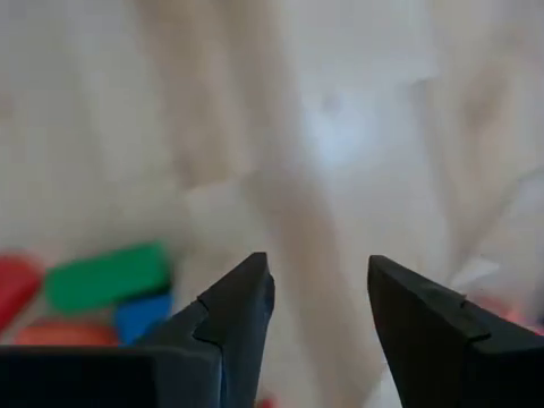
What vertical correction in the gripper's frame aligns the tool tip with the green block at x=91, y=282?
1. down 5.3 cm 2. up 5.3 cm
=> 1
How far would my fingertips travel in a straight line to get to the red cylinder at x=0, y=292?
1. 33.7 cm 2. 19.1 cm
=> 2
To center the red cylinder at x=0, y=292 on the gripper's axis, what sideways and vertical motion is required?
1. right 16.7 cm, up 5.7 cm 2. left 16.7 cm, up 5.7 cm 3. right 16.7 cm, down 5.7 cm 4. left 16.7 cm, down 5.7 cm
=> 4
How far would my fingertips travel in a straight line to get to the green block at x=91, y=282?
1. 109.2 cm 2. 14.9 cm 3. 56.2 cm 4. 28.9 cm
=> 2
